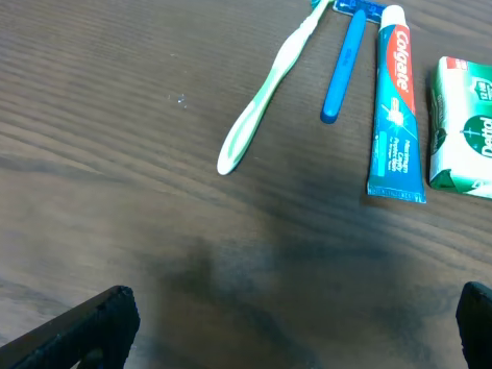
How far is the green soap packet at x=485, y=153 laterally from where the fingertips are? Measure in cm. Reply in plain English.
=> For the fingers to line up with the green soap packet at x=485, y=153, the hand should shift 10.7 centimeters right.
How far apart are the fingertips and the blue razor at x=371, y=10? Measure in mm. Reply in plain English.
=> The blue razor at x=371, y=10 sits 230 millimeters from the gripper's fingertips.
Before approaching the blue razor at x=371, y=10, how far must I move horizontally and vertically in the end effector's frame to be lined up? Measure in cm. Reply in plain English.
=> The alignment correction needed for the blue razor at x=371, y=10 in the end effector's frame is 6.1 centimeters right and 7.6 centimeters up.
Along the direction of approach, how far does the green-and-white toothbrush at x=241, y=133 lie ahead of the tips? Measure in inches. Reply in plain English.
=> Depth-wise, along the approach, the green-and-white toothbrush at x=241, y=133 lies in front of the fingers by 4.4 inches.
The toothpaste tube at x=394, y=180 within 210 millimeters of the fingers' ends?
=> Yes.
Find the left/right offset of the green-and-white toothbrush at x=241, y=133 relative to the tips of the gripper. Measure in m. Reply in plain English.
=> With respect to the gripper tips, the lateral displacement of the green-and-white toothbrush at x=241, y=133 is 0.026 meters left.
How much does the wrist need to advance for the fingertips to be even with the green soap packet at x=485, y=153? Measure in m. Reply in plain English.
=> The approach depth from the fingertips to the green soap packet at x=485, y=153 is about 0.100 meters.
